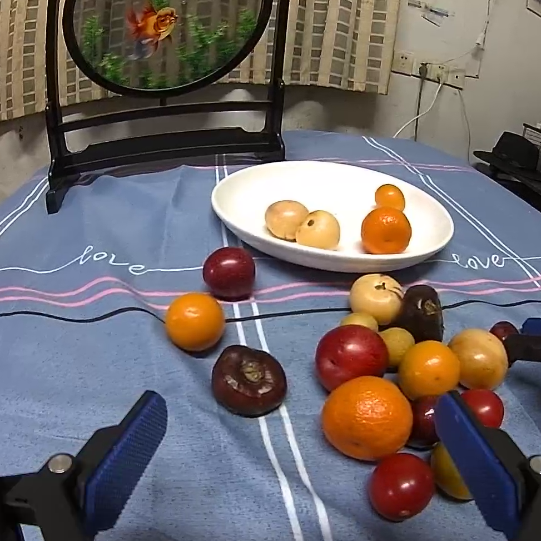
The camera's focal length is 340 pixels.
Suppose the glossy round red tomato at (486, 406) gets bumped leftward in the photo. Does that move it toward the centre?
yes

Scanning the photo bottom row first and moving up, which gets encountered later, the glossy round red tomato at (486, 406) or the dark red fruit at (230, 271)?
the dark red fruit

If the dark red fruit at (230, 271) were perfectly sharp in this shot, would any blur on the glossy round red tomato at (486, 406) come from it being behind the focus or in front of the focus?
in front of the focus

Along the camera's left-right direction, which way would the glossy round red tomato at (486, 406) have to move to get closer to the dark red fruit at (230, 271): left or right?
left

